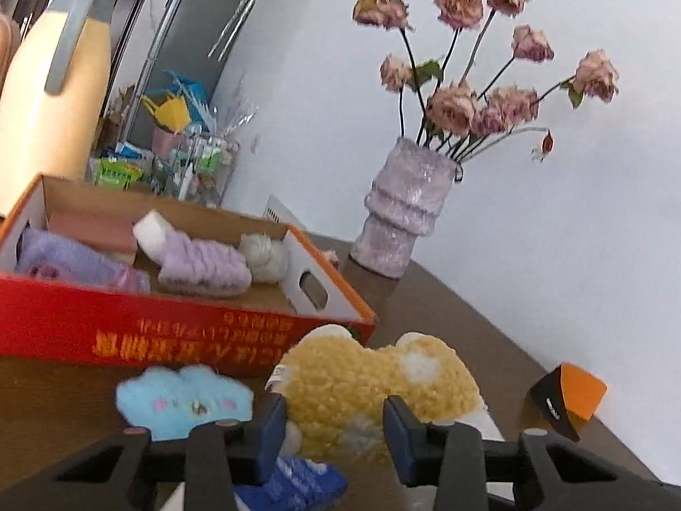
Query: Horizontally in the photo, is the path from the red cardboard box at (38, 318) to the purple vase to the right or to the left?
Result: Right.
Query: Quick check: is the purple vase too wide for fingers that open to 9 centimetres? Reply YES or NO.
Result: YES.
Query: right or left: where does the red cardboard box at (38, 318) have to go to get to the light blue plush?
Result: Right.
Query: With respect to the light blue plush, where is the purple vase in depth from the camera: farther or closer?
Result: Farther.
